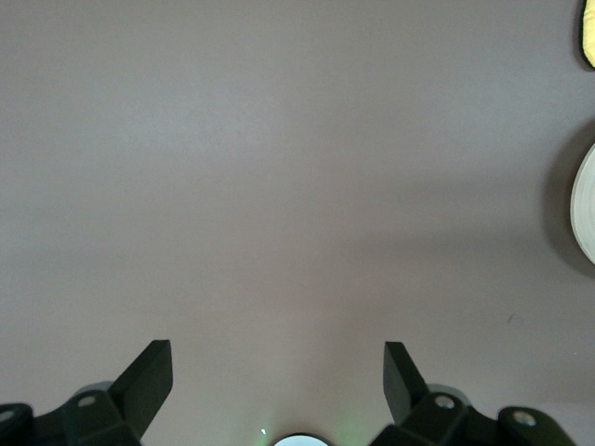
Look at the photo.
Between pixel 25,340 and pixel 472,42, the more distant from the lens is pixel 25,340.
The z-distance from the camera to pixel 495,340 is twenty-six inches.
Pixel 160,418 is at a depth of twenty-nine inches.
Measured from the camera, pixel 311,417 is twenty-eight inches away.
